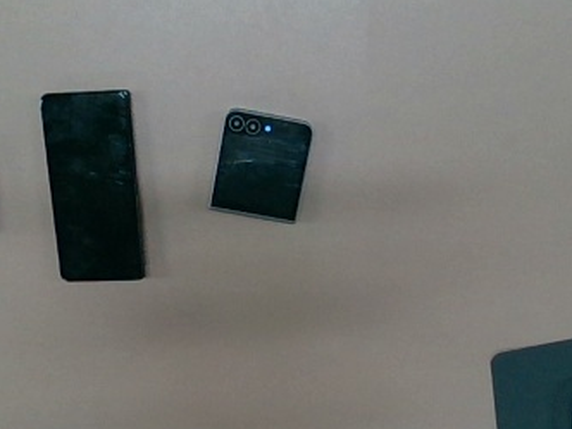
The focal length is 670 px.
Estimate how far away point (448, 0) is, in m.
0.511
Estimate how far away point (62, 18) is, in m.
0.518
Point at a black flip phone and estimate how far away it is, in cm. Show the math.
Position in the image: (87, 124)
Edge pixels: (84, 94), (102, 279)
Apparent size = sqrt((102 - 84)^2 + (279 - 94)^2) = 186 px
Physical size ≈ 15.4 cm
Distance = focal length * physical size / apparent size = 670 * 15.4 / 186 = 55.5 cm
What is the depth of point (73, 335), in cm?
59.4
